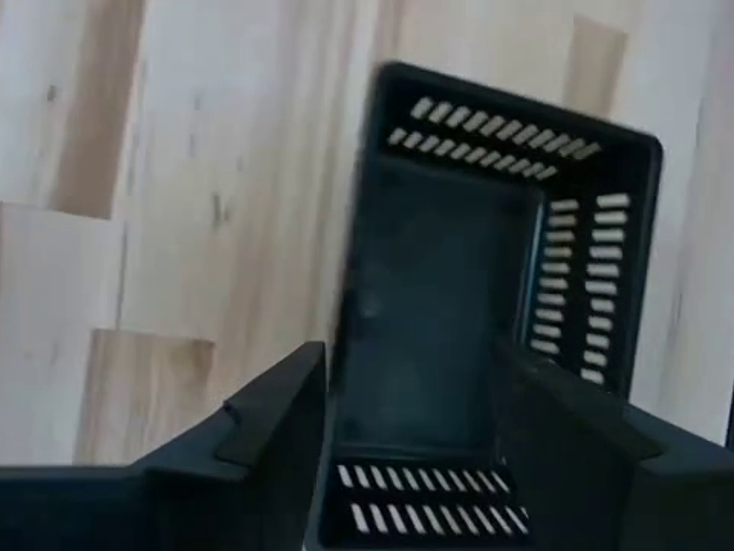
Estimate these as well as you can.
Input: Which is nearer to the camera, would you say: the point at (182,230) or the point at (549,286)?
Output: the point at (182,230)
Input: How far from the camera would you say the point at (609,228) is? Measure in millimetres. Roughly is fine.
Output: 194 millimeters
Input: I need to know: is the point at (277,288) over 120 millimeters from the camera? (Y/N)
Output: Y
Input: The point at (444,420) and the point at (51,372): distance? Measure in millimetres. Roughly is fine.
Output: 157 millimeters
Input: please estimate depth for the point at (334,230)
Measure in millimetres. Roughly is fine.
Output: 205 millimeters
Input: hey which is further back, the point at (444,420) or the point at (51,372)
Output: the point at (444,420)
Input: Could you tell me how far apart the point at (182,230) and the point at (609,228) really are? Measure in millimetres. Roughly is fine.
Output: 165 millimeters
